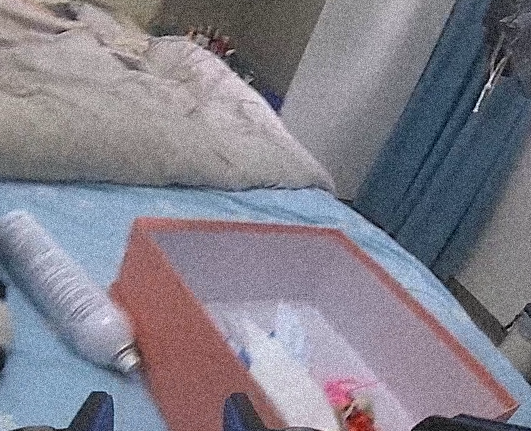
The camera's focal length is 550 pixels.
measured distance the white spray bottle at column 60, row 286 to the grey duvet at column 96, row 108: 38.6 cm
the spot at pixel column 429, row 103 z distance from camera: 257.4 cm
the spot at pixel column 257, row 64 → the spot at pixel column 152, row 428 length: 201.7 cm
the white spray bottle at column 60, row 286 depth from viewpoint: 52.4 cm
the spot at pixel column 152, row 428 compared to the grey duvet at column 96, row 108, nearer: the spot at pixel column 152, row 428
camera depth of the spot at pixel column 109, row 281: 63.5 cm
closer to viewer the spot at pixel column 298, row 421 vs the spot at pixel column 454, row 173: the spot at pixel column 298, row 421
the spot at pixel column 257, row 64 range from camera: 230.5 cm
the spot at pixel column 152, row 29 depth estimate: 211.3 cm
